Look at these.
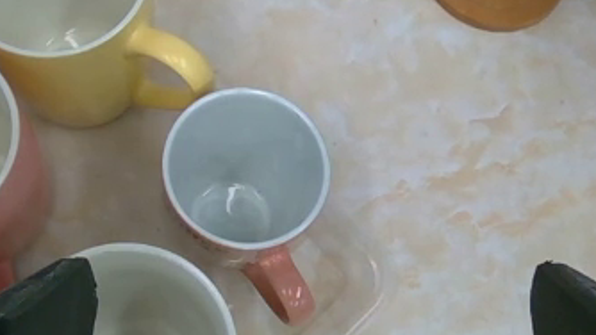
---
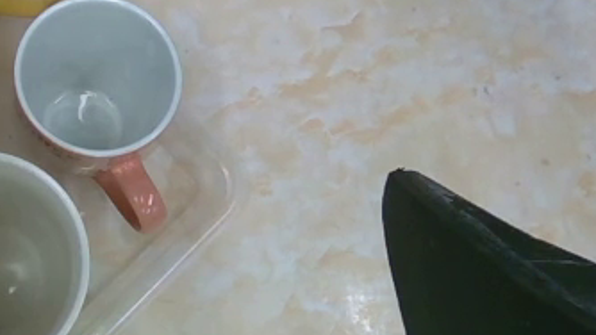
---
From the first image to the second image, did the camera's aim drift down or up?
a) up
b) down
b) down
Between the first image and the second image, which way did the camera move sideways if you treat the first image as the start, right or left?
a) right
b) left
a) right
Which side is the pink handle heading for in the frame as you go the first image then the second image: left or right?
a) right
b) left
b) left
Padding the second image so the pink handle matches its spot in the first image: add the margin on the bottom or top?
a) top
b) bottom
a) top
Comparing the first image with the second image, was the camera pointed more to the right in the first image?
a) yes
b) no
b) no
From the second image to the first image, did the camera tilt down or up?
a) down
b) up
b) up
